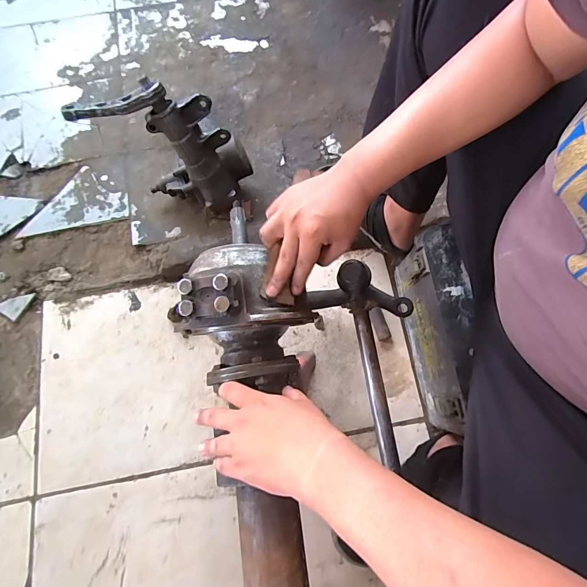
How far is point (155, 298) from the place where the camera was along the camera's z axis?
0.833m

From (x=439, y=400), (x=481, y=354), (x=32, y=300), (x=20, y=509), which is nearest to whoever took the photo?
(x=481, y=354)

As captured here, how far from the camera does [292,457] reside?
320 mm

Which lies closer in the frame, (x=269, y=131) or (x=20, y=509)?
(x=20, y=509)

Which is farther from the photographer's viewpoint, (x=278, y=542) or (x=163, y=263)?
(x=163, y=263)

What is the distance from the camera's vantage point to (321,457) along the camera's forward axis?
0.312 metres

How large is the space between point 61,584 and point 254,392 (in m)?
0.647

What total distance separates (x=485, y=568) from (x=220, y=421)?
0.868ft

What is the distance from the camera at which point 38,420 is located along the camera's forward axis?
0.769 m

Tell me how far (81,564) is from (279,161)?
3.066 feet

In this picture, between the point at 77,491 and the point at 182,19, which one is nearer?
the point at 77,491

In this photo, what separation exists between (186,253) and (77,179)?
0.356m

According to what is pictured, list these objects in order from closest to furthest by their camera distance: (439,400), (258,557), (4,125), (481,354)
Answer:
1. (258,557)
2. (481,354)
3. (439,400)
4. (4,125)

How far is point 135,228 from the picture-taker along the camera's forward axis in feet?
2.820

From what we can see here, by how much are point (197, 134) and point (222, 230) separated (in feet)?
0.713

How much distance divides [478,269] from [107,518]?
2.687 feet

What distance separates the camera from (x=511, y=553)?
24.6 centimetres

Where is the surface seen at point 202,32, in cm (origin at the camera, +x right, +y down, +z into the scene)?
(-26.1, -75.3, 99.6)

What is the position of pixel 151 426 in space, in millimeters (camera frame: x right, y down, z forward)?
(-293, 273, 766)

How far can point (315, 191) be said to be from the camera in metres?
0.409

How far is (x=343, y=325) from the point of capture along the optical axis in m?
0.807

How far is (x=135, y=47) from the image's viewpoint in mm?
994

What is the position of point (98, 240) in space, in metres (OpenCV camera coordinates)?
(-0.464, -0.128, 0.864)
